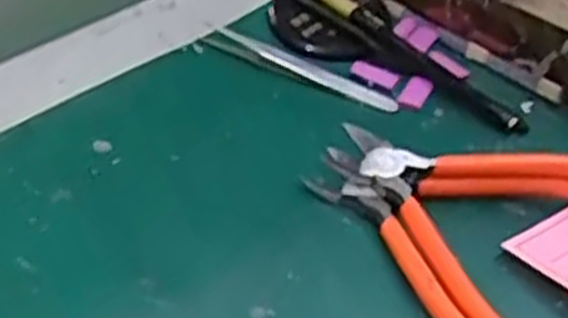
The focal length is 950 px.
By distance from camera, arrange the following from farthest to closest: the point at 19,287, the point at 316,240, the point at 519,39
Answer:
the point at 519,39
the point at 316,240
the point at 19,287

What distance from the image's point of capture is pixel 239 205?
430 mm

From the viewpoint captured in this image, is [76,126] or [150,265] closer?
[150,265]

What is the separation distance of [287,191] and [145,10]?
0.524 feet

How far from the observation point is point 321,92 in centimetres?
49.6

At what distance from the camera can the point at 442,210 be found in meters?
0.43

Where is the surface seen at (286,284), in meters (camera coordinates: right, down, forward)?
(0.001, 0.053, 0.397)

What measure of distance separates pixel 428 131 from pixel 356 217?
0.08 meters

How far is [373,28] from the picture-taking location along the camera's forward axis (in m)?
0.52

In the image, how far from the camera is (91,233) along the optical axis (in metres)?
0.41

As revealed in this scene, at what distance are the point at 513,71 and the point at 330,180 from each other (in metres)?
0.13

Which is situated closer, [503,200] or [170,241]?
[170,241]

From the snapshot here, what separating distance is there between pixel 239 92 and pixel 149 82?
0.05 meters

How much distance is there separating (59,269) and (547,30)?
27.0cm

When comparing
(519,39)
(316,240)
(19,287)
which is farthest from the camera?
(519,39)

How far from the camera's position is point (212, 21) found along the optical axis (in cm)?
52.4

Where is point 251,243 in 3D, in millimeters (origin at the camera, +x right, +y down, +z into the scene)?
(-14, 37, 411)

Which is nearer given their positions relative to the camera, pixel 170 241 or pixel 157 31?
pixel 170 241

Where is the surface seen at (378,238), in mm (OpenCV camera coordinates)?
(41, 35, 419)

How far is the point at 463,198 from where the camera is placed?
443 millimetres

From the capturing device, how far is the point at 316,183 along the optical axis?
0.44 metres

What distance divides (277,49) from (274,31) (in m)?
0.01

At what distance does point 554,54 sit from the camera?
488mm
